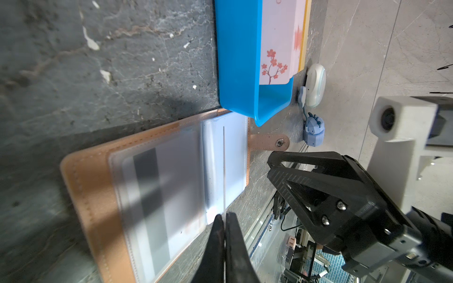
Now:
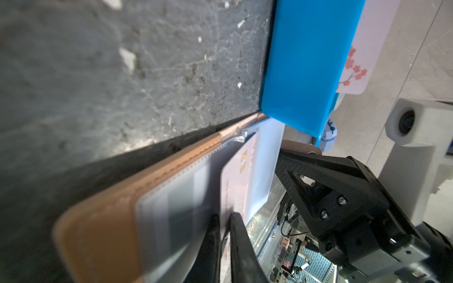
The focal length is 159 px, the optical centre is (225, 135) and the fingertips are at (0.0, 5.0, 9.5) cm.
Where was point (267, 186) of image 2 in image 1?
[242, 172]
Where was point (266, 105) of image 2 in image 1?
[223, 101]
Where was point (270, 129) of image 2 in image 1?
[232, 121]
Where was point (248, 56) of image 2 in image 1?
[198, 66]
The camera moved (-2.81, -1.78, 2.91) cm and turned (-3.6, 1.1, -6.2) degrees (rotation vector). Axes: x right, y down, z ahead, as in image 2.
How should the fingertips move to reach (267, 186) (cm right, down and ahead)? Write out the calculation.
Match in image 1: (242, 172)
Lens distortion: small
With the camera's turn undone = (242, 172) rotated by (3.6, -1.1, 6.2) degrees = (235, 163)
Parallax in x = 235 − 267 = -32 px
Pixels from centre = 235 − 225 = 10 px
Depth = (focal length × move right − pixels from centre × move ahead) / parallax = (159 × (-2.81) − 10 × 2.91) / (-32) = (-446.79 − 29.1) / (-32) = -475.89 / (-32) = 14.9 cm
Right of the camera ≈ 3.9 cm
Down from the camera ≈ 4.5 cm
From the fingertips = (right, down, depth) − fingertips = (3.9, 4.5, 14.9) − (0.0, 5.0, 9.5) = (3.9, -0.5, 5.4) cm
Would the fingertips close on that exact spot? no
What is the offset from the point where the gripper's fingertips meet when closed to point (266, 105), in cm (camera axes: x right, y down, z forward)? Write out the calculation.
Match in image 1: (223, 101)
Lens distortion: small
With the camera's turn undone = (223, 101) rotated by (3.6, -1.1, 6.2) degrees = (224, 90)
Parallax in x = 224 − 266 = -42 px
Pixels from centre = 224 − 225 = -1 px
Depth = (focal length × move right − pixels from centre × move ahead) / parallax = (159 × (-2.81) − (-1) × 2.91) / (-42) = (-446.79 − (-2.91)) / (-42) = -443.88 / (-42) = 10.6 cm
Right of the camera = (x − centre x) × depth / focal length = (266 − 225) × 10.6 / 159 = 2.7 cm
Down from the camera = (y − centre y) × depth / focal length = (105 − 135) × 10.6 / 159 = -2.0 cm
From the fingertips = (right, down, depth) − fingertips = (2.7, -2.0, 10.6) − (0.0, 5.0, 9.5) = (2.7, -7.0, 1.1) cm
Would the fingertips close on that exact spot? no
